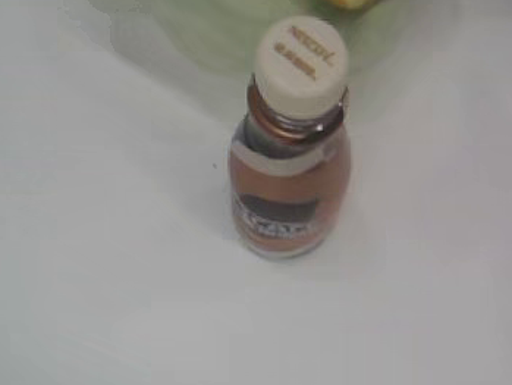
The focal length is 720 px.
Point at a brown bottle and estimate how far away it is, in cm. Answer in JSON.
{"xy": [288, 156], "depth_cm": 28.3}
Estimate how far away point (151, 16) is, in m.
0.42
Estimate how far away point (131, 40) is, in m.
0.41
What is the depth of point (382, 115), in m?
0.42
